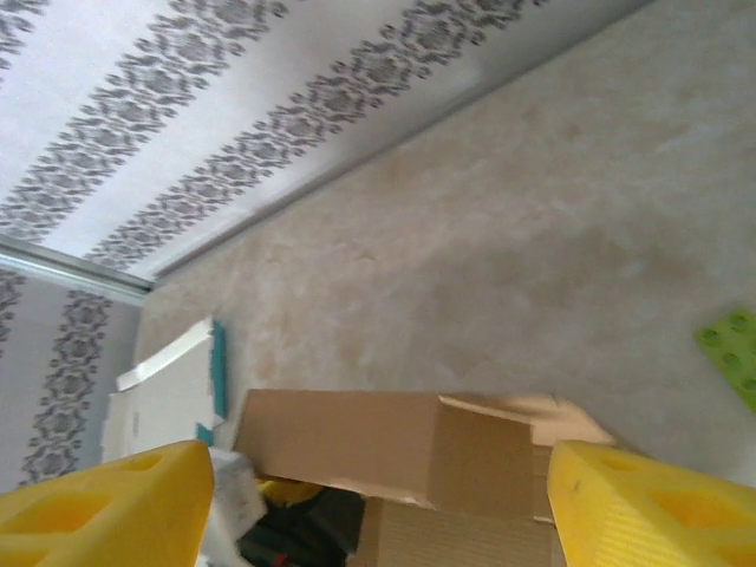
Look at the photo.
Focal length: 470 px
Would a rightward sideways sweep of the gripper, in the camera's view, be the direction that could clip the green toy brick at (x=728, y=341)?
Yes.
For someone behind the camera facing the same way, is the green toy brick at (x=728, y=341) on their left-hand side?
No.
